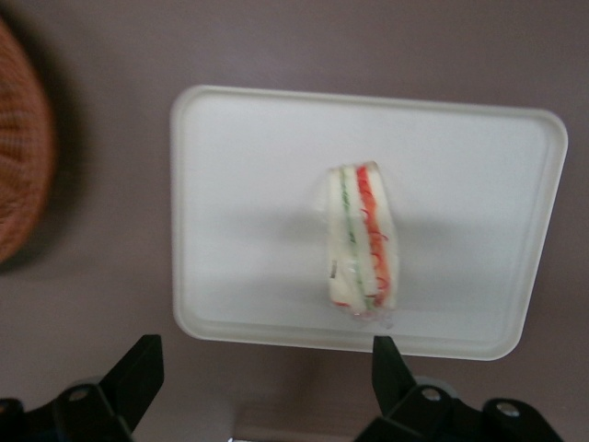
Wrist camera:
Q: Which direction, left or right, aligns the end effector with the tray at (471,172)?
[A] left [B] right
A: [B]
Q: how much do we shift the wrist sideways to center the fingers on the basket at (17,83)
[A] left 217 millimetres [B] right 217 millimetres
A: [A]
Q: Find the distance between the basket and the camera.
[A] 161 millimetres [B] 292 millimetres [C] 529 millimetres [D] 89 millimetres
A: [B]
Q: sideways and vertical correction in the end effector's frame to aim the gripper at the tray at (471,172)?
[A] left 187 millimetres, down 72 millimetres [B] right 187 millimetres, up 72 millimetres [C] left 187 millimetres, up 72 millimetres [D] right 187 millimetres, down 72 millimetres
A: [B]
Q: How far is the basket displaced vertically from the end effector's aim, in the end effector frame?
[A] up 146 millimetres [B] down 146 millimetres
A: [A]
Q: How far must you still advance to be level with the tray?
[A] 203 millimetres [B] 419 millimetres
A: [A]
